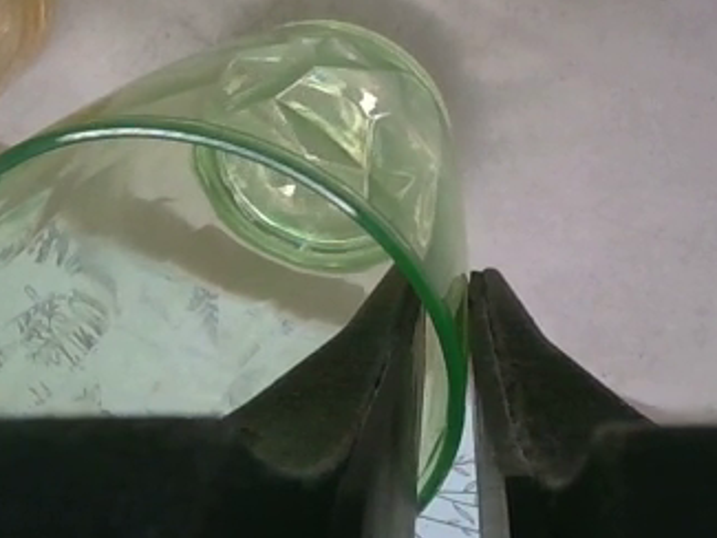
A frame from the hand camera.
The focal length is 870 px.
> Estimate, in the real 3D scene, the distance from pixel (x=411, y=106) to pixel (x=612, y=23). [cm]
4.8 centimeters
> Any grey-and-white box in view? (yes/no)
no
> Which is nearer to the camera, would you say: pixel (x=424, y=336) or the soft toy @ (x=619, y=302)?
I'd need a view that shows the soft toy, and this one doesn't.
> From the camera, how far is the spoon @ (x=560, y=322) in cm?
I can't find the spoon in this picture.
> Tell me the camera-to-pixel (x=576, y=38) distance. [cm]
18.7 centimeters
